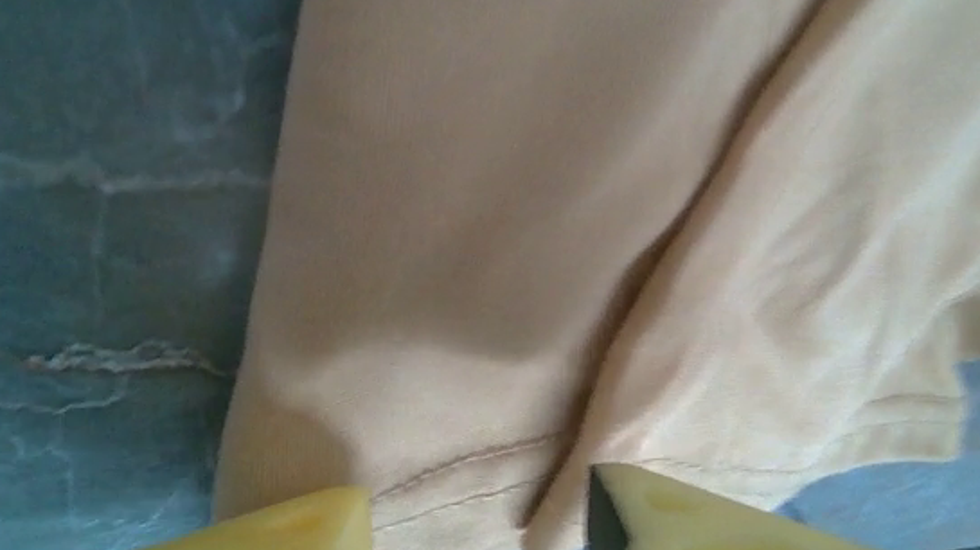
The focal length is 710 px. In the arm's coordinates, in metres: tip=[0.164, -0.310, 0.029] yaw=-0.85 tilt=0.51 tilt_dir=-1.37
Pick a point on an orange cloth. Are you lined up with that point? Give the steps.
Orange cloth: at (666, 159)
Going straight down, the gripper lands at: (436, 427)
Gap right in the image ≈ 0.036 m
Gap up in the image ≈ 0.035 m
Image right, in the arm's axes = (cos(yaw), sin(yaw)) = (cos(-0.85), sin(-0.85)) = (0.660, -0.751)
Image up, in the arm's axes = (-sin(yaw), cos(yaw)) = (0.751, 0.660)
Move = gap right × image right + gap up × image up = 0.036 × (0.660, -0.751) + 0.035 × (0.751, 0.660) = (0.050, -0.004) m
New position = tip + move = (0.164, -0.310) + (0.050, -0.004) = (0.214, -0.314) m
Distance to move = √(0.050² + (-0.004)²) = 0.050 m
Lined up (within 0.02 m)? 0.050 ≥ 0.02, so no
